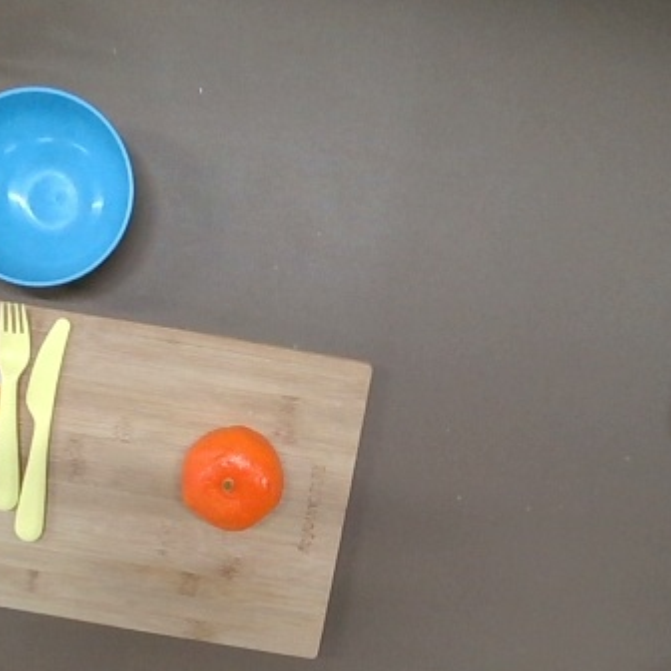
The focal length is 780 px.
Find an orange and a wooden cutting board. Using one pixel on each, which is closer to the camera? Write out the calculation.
Orange: at (232, 478), depth ≈ 53.9 cm
Wooden cutting board: at (124, 558), depth ≈ 60.5 cm
Compare the depths: 53.9 < 60.5
Closer: orange
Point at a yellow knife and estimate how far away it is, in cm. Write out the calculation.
Pixel: (40, 390)
Edge pixels: (24, 540), (52, 326)
Span in pixels = sqrt((52 - 24)^2 + (540 - 326)^2) = 216 px
Actual span ≈ 16.7 cm
Depth = focal length * actual span / span in pixels = 780 * 16.7 / 216 = 60.3 cm
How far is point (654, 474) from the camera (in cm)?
60.6
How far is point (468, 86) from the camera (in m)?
0.57
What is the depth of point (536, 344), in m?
0.60
